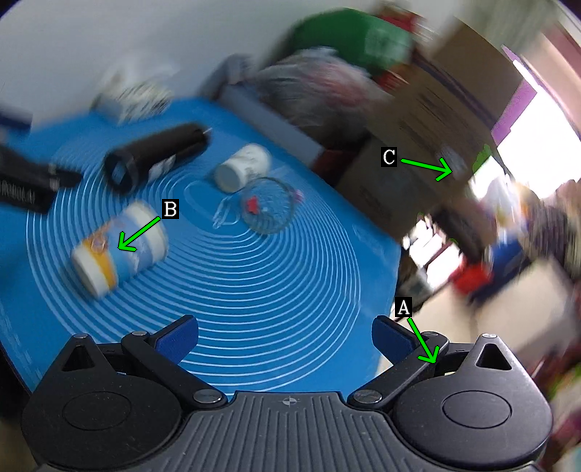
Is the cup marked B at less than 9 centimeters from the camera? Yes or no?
No
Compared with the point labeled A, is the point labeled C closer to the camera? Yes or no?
No
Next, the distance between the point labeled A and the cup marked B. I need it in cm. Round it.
~25 centimeters
